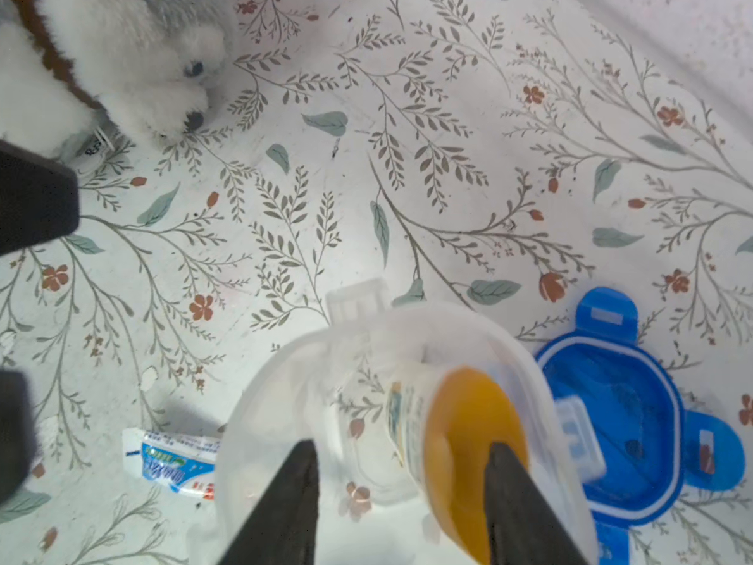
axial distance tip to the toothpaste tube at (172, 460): 7 cm
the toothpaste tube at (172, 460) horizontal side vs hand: left
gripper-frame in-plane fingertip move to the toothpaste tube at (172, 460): left by 11 cm; down by 10 cm
